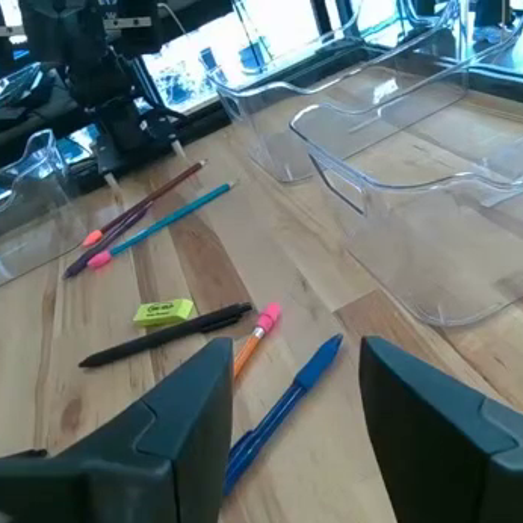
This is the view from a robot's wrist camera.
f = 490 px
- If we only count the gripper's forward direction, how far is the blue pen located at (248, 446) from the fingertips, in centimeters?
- 12.3 cm
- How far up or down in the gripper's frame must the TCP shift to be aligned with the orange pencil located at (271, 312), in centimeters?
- 9.4 cm down
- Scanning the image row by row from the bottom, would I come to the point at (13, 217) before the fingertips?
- no
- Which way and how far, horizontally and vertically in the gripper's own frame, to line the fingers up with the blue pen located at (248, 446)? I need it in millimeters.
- 15 mm left; 129 mm down
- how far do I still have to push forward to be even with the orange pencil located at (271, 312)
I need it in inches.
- 8.8 in
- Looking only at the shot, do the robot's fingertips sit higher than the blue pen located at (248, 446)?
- yes
